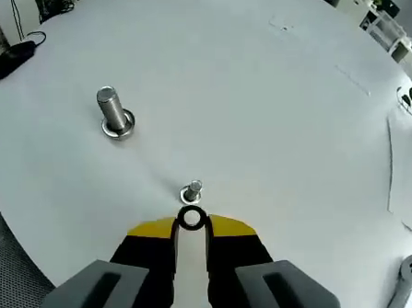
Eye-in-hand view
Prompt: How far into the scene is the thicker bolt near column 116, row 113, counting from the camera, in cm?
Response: It's 16.4 cm away.

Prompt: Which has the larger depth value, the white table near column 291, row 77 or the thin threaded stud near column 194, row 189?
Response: The white table is deeper.

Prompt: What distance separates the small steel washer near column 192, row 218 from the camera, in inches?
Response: Its depth is about 7.4 in.

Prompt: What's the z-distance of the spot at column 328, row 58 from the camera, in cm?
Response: About 33.7 cm.

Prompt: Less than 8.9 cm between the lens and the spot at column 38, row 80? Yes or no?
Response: no

